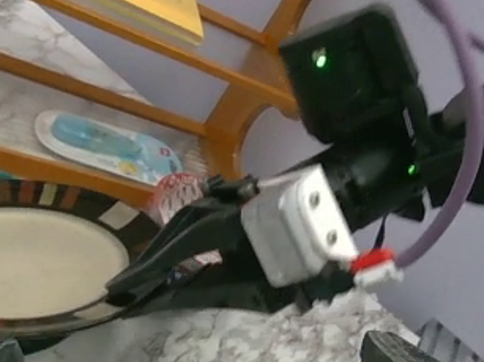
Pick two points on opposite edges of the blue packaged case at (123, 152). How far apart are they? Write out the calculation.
Actual span ≈ 16.9 cm
Edge pixels: (33, 125), (183, 170)
Span in pixels = √((183 − 33)² + (170 − 125)²) = 157 px
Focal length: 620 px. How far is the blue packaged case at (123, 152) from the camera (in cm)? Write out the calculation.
Depth = focal length × actual span / span in pixels = 620 × 16.9 / 157 = 66.7 cm
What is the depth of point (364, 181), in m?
0.363
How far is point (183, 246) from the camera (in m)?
0.363
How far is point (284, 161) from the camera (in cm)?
79.3
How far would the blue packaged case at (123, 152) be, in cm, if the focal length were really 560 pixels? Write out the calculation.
Depth = focal length × actual span / span in pixels = 560 × 16.9 / 157 = 60.3 cm
